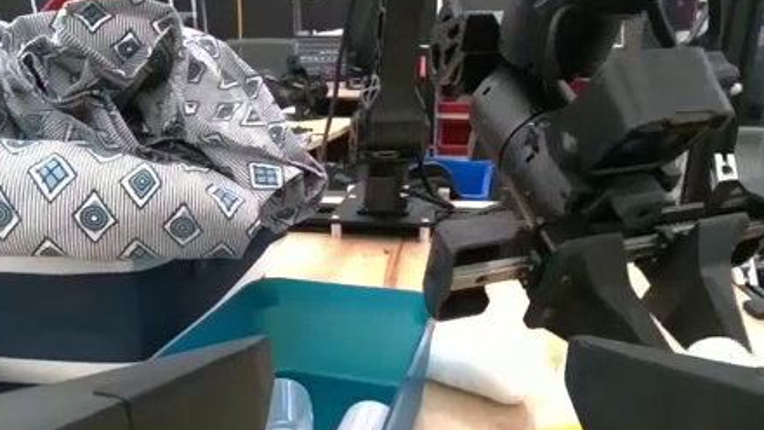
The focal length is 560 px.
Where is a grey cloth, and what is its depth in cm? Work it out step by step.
Position in the image: (124, 158)
Endpoints: (63, 256), (72, 1)
Span in pixels = √((72 - 63)² + (256 - 1)²) = 255 px
True span ≈ 13.1 cm
Distance = focal length × true span / span in pixels = 560 × 13.1 / 255 = 28.8 cm
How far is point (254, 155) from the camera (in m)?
0.317
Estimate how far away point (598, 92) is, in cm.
23.2
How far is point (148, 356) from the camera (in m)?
0.347
